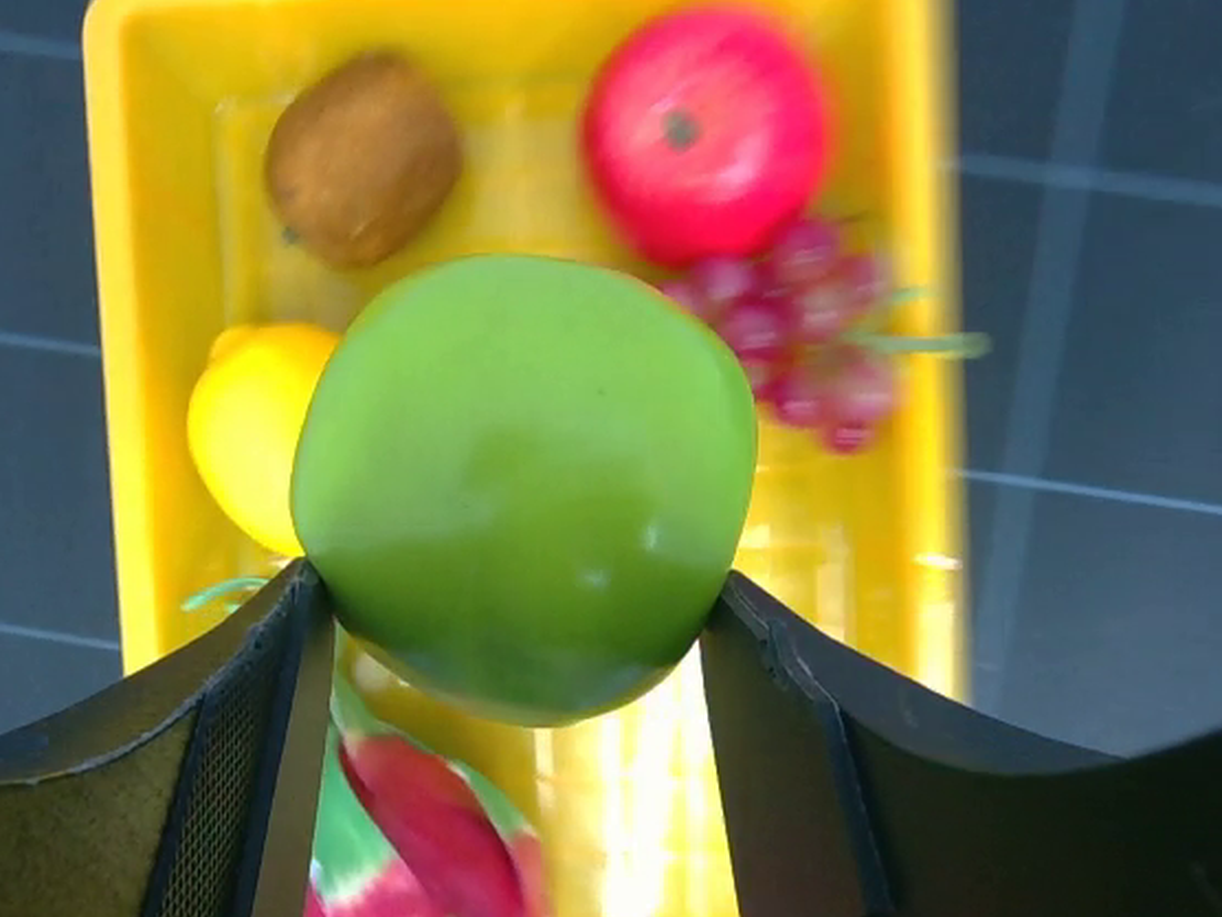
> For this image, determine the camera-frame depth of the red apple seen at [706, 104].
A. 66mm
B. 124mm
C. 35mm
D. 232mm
D.
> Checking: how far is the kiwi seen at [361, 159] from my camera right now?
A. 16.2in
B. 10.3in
B.
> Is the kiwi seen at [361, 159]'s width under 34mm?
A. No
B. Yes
A.
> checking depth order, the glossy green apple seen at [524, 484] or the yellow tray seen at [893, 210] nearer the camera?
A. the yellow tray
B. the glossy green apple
B.
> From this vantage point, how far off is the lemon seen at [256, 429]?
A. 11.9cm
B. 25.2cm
B.
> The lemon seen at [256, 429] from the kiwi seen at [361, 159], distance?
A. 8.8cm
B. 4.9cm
A.
